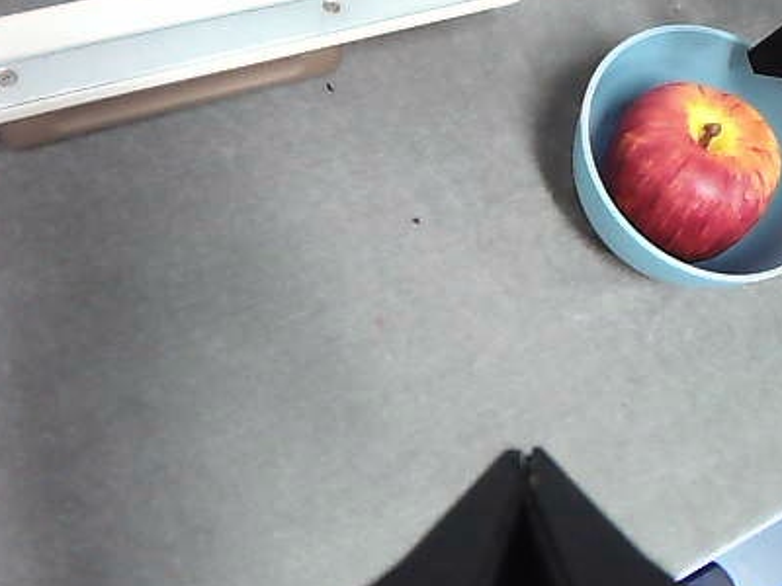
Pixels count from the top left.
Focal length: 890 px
1. To aim at the blue bowl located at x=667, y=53, where should the TCP go, across and up or down? I need it in inches.
Right 2.5 inches; up 1.3 inches.
2. On which side, left or right, of the fingers is the apple?
Right.
3. Along the viewing direction, how far away is the apple? I need it in inches.
14.4 inches.
